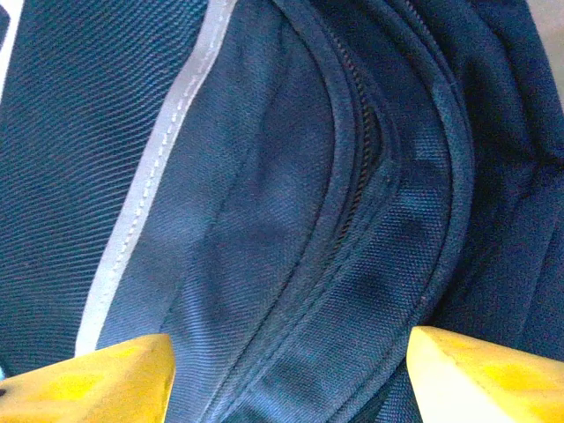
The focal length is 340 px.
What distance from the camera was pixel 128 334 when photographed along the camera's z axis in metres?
0.12

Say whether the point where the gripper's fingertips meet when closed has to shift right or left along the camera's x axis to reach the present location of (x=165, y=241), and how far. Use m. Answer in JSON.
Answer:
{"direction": "left", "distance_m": 0.041}

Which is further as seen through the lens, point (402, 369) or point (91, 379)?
point (402, 369)

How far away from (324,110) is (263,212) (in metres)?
0.04

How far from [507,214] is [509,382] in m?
0.06

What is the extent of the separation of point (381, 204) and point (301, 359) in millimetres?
54

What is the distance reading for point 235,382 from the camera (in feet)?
0.35

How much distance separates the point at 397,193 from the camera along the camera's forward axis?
0.332ft

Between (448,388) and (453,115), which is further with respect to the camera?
(453,115)

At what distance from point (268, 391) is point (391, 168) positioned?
0.262 ft

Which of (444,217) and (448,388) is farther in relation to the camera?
(444,217)

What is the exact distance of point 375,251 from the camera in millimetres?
103

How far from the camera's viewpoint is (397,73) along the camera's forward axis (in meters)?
0.10

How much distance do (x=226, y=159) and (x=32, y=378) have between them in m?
0.07

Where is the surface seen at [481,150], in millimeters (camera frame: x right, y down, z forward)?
(63, -20, 110)

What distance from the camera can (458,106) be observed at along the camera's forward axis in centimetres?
9.9

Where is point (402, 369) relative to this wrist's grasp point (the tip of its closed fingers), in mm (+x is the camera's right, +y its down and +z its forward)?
(32, 9, 6)

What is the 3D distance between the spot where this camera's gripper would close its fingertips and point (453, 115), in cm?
8.1

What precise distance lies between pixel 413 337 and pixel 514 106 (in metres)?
0.08

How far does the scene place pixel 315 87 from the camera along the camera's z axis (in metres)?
0.10

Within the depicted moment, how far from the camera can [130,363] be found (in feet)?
0.24

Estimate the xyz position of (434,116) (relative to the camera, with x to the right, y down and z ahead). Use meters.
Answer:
(0.044, -0.028, 0.101)

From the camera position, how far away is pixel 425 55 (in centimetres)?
10.1

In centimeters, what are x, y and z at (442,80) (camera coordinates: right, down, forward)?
(4.7, -3.9, 10.0)
